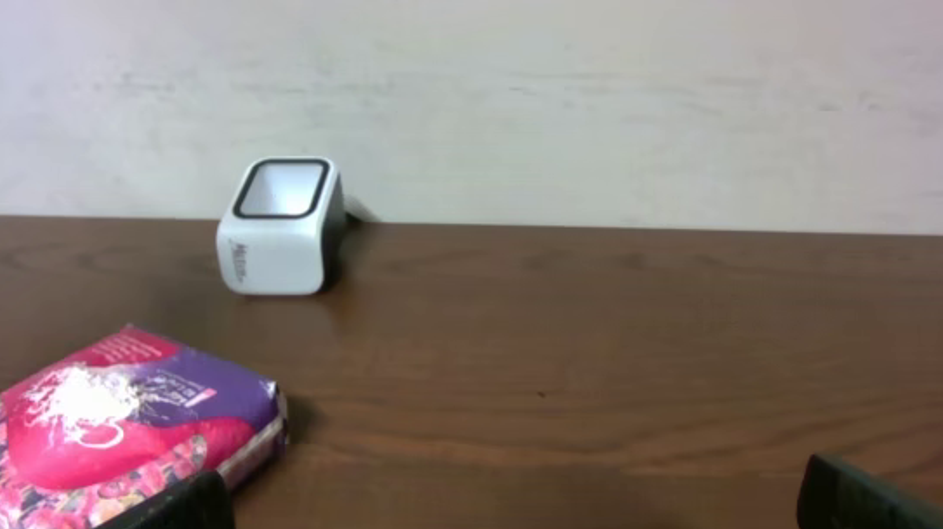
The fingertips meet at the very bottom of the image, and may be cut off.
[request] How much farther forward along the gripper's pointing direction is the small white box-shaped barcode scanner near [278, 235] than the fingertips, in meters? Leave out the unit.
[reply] 0.369
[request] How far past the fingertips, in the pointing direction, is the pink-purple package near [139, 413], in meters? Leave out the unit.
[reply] 0.149
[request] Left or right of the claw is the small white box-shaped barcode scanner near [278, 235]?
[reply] left
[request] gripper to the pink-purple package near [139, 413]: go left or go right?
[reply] left
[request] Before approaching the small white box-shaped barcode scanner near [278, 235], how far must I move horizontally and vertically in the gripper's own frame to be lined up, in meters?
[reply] left 0.186 and down 0.063
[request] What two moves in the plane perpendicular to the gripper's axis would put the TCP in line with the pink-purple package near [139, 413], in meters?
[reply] left 0.174 and down 0.085
